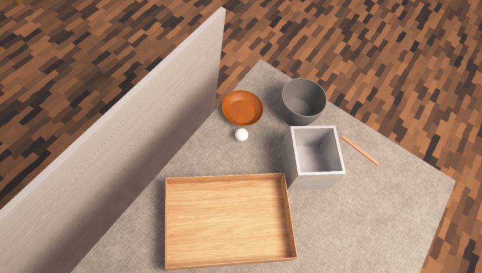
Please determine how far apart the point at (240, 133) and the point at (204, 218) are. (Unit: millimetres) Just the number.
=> 273
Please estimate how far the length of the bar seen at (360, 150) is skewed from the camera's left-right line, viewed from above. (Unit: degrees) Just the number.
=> 41
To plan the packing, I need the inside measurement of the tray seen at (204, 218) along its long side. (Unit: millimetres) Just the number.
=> 334
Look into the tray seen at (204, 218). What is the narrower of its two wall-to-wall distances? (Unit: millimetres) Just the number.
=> 232
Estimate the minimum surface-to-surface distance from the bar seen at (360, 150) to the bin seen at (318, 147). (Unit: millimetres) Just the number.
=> 76
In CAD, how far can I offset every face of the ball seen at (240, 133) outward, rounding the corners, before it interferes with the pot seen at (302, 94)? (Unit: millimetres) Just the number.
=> 129
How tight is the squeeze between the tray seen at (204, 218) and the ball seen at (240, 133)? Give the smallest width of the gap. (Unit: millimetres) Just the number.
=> 122
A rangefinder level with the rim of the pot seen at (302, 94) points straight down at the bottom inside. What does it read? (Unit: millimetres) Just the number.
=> 94
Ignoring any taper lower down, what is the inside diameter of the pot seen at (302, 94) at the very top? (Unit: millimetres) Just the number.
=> 138
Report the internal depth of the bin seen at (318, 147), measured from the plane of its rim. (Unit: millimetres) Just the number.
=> 122
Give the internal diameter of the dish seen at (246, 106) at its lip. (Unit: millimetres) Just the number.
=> 131
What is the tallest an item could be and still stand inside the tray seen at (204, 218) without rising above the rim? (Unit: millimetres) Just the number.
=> 48
